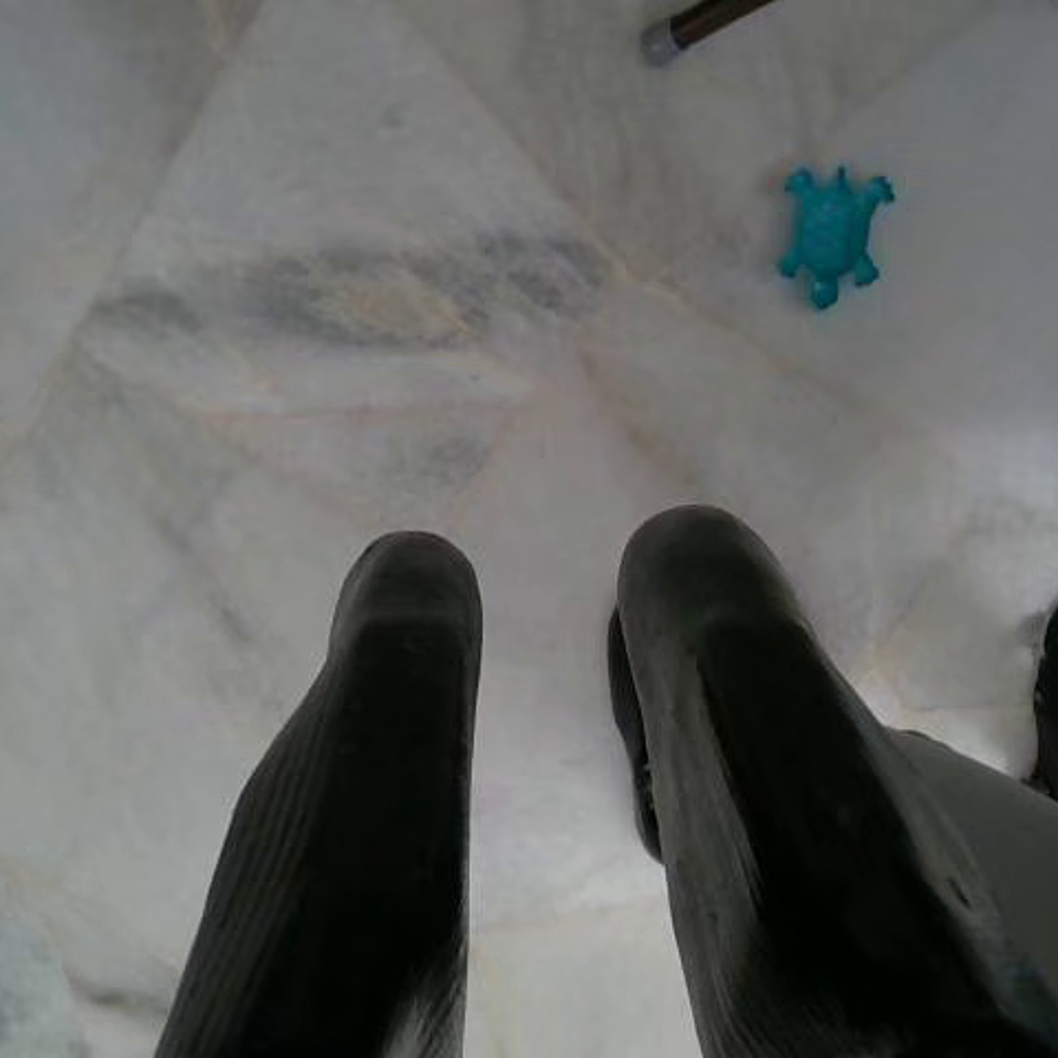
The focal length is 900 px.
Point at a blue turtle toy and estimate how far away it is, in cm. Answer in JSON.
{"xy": [834, 214], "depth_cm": 59.0}
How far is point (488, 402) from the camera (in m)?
0.638
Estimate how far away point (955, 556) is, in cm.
61.5
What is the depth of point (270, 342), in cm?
65.2
